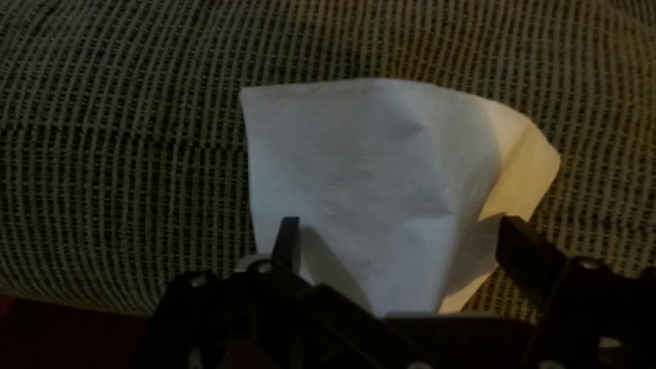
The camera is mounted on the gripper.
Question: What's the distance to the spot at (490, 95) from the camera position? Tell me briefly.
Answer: 179mm or so.

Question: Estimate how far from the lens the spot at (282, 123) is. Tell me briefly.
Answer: 165mm, roughly.

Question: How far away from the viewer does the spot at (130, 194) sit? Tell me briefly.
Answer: Looks like 169mm.

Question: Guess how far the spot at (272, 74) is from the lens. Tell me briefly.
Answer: Somewhere near 173mm.

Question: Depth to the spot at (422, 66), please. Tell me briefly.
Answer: Maybe 182mm.

